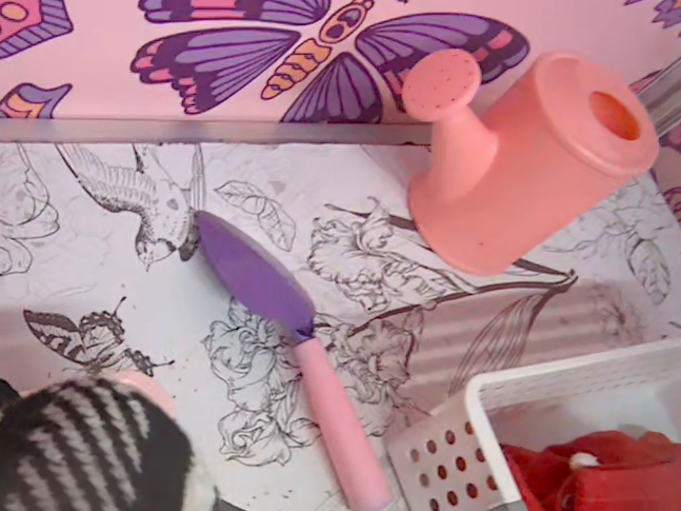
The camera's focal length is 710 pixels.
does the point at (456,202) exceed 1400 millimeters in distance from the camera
no
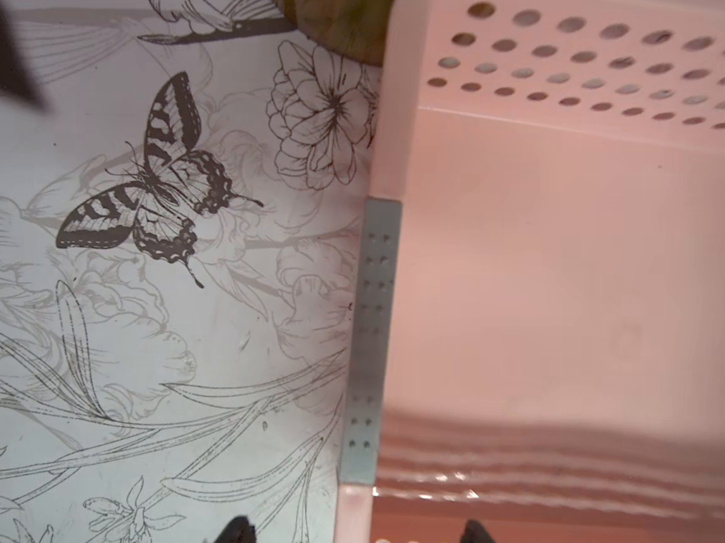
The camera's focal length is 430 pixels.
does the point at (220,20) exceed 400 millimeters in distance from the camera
no
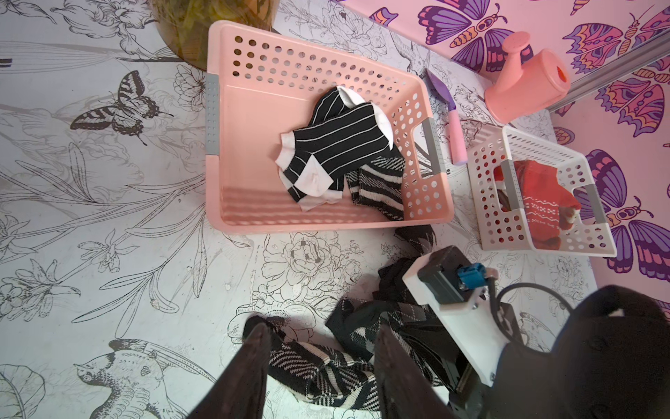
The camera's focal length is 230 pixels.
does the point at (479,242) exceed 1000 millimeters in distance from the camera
no
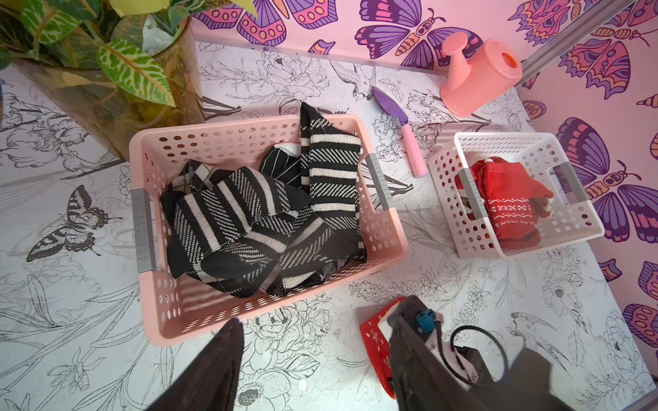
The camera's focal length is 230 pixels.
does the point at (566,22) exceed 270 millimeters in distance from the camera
yes
